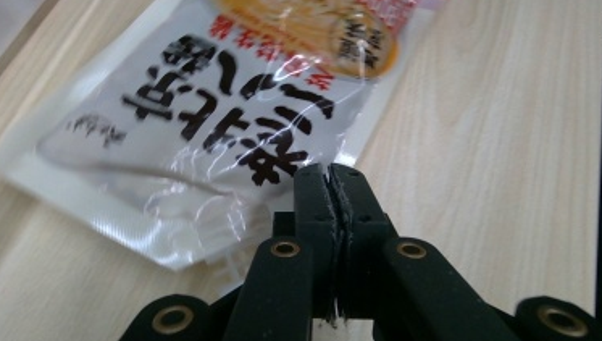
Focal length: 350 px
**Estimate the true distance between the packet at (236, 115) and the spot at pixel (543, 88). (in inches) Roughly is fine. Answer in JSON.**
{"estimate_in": 5}

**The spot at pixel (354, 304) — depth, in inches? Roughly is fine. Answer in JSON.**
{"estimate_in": 3}

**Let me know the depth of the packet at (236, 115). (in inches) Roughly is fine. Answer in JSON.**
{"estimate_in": 4}

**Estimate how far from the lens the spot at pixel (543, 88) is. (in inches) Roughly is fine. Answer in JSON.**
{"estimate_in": 6}

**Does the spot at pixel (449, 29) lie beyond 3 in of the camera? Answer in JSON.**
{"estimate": true}

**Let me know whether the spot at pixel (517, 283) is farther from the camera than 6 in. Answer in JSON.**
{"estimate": false}

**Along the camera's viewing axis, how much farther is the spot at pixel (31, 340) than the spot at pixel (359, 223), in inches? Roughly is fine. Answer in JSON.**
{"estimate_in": 1}

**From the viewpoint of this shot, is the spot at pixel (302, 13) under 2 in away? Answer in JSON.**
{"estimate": false}

